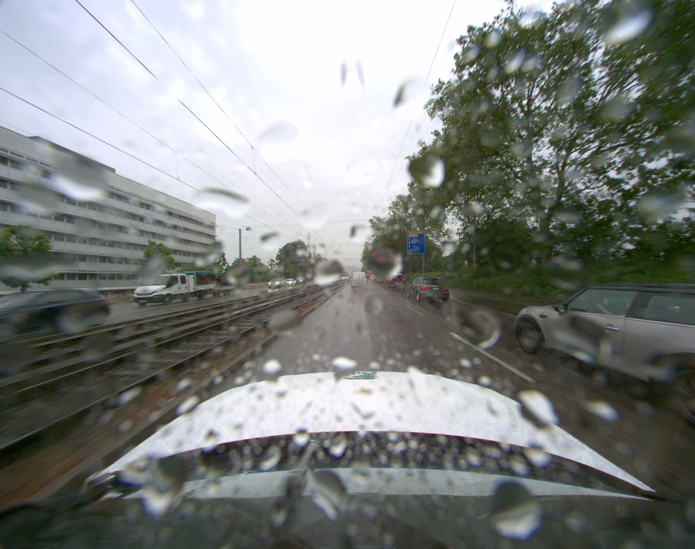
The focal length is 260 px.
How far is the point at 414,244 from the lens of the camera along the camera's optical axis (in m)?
39.0

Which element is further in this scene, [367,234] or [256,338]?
[367,234]

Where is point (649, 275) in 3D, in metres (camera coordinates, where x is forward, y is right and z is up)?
(9.09, 10.39, -0.10)

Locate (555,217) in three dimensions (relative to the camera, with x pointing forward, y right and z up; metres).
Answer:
(13.34, 10.44, 2.83)

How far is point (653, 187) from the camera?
1770cm

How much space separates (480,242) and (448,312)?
1210 centimetres

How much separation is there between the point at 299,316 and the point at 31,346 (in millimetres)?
7063

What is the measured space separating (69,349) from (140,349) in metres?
2.06

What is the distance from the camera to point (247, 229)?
108ft

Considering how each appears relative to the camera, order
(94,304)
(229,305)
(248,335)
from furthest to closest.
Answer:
(229,305)
(94,304)
(248,335)

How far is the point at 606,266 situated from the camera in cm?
1143

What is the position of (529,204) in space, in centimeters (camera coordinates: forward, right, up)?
(2036, 1386, 525)

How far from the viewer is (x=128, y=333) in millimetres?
8528

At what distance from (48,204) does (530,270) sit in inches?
2747

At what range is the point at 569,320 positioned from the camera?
13.4ft

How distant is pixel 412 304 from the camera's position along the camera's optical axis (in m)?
13.3

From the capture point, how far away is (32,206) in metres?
41.0

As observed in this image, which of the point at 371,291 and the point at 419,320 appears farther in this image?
the point at 371,291

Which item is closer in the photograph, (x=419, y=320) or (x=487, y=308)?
(x=419, y=320)

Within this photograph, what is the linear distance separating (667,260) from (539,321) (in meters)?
12.5

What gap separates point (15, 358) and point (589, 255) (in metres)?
19.8

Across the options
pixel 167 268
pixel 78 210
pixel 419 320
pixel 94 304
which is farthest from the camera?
pixel 78 210

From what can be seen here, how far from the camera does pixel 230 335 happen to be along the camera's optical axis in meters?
7.72
